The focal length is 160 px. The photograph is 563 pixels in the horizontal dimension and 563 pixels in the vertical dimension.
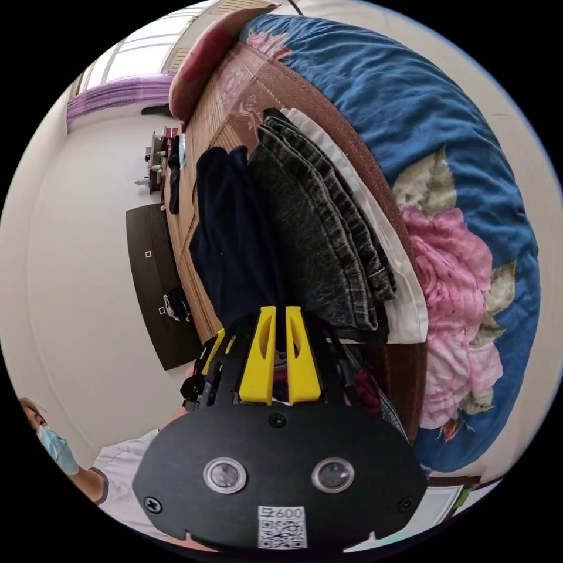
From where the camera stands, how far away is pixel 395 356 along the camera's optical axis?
205 millimetres

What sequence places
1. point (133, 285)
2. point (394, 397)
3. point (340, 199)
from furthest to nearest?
point (133, 285) → point (394, 397) → point (340, 199)

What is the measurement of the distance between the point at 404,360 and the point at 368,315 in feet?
0.44

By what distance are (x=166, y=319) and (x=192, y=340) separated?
19.44 inches

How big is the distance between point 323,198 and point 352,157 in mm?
94

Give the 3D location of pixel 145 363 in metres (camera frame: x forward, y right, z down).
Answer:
(1.703, -1.915, 1.064)

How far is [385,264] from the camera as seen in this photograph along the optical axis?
5.55 inches

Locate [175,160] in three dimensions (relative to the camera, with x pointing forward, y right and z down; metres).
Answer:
(0.900, -0.842, -1.014)

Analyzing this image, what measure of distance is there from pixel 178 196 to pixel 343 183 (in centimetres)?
129.0

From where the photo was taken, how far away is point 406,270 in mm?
158

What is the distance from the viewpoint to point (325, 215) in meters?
0.16

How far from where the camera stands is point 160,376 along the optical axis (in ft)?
5.91

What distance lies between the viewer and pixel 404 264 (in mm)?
159

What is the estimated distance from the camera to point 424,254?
0.15m

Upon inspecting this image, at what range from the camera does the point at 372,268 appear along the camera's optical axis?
0.484 ft

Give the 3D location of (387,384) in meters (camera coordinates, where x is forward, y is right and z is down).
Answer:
(0.223, 0.187, 0.168)

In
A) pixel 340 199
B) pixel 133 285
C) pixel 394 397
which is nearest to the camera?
pixel 340 199

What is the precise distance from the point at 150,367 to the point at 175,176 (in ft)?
7.82

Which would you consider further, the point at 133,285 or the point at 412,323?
the point at 133,285

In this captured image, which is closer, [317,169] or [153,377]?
[317,169]

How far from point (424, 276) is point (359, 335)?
0.369ft

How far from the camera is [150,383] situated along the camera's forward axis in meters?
1.69

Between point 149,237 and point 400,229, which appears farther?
point 149,237
